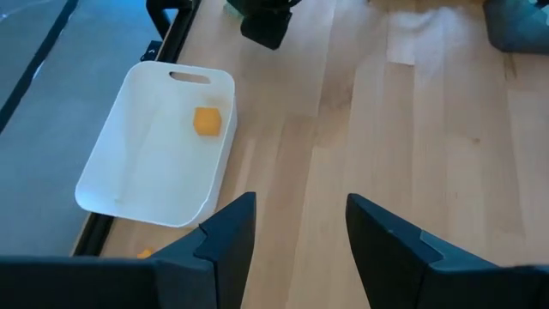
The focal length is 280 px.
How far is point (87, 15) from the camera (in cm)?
174.2
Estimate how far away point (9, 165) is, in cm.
135.8
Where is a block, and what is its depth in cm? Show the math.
Pixel: (207, 123)
Endpoints: (207, 107), (207, 135)
Apparent span = 135 - 107 = 28 px
Actual span ≈ 3.9 cm
Depth = focal length × actual span / apparent span = 280 × 3.9 / 28 = 39.0 cm
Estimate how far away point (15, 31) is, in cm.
173.7
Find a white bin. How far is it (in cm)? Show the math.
Pixel: (151, 177)
Endpoints: (139, 219), (180, 65)
Apparent span = √((180 - 139)² + (219 - 65)²) = 159 px
Actual span ≈ 21.0 cm
Depth = focal length × actual span / apparent span = 280 × 21.0 / 159 = 37.0 cm
